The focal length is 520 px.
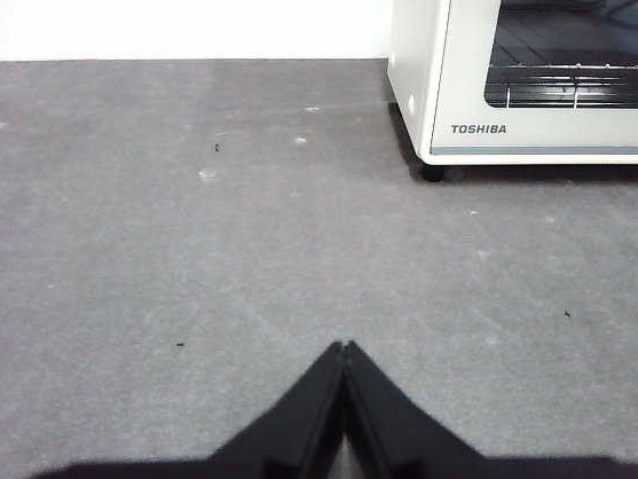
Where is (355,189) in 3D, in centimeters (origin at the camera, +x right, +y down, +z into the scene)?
(2.9, -3.9, 41.0)

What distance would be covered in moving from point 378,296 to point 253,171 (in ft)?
0.588

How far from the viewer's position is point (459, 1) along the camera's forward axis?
326mm

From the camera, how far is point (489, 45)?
343 mm

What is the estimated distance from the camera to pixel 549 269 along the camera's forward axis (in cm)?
32.7

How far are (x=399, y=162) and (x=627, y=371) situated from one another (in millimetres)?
250

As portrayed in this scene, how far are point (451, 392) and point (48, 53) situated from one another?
25.61 inches

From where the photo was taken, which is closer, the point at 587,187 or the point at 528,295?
the point at 528,295

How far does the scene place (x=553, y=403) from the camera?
242mm

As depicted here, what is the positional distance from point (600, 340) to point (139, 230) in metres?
0.294

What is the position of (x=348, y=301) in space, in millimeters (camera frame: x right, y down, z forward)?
(17, 37, 302)

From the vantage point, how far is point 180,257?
0.337m

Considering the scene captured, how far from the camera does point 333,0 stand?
65.4 cm

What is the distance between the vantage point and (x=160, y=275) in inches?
12.64

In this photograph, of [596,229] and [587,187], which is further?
[587,187]

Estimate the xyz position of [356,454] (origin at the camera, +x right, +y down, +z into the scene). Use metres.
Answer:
(0.008, 0.045, 0.109)

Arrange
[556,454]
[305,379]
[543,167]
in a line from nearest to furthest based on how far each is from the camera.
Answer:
[305,379]
[556,454]
[543,167]

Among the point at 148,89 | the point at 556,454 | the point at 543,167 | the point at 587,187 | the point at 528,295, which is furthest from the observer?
the point at 148,89

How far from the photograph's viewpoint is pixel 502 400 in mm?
244

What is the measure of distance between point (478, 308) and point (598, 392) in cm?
7.5

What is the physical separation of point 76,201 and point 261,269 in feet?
0.531

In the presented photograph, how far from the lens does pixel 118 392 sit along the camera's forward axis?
250 mm

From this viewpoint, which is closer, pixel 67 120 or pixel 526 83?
pixel 526 83
